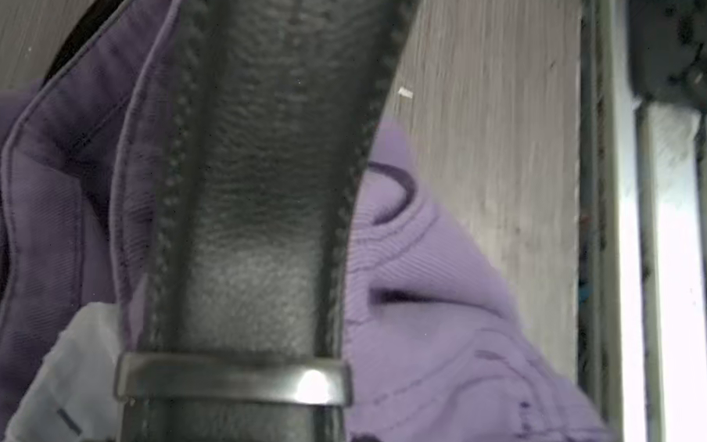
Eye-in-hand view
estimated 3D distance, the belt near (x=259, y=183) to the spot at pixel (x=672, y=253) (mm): 298
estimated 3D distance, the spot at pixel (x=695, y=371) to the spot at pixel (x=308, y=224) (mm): 286
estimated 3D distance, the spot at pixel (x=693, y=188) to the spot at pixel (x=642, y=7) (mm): 99
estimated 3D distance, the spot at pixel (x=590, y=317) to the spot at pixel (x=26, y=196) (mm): 282
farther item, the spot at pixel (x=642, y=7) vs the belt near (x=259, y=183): spot at pixel (x=642, y=7)
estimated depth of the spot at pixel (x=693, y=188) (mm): 334
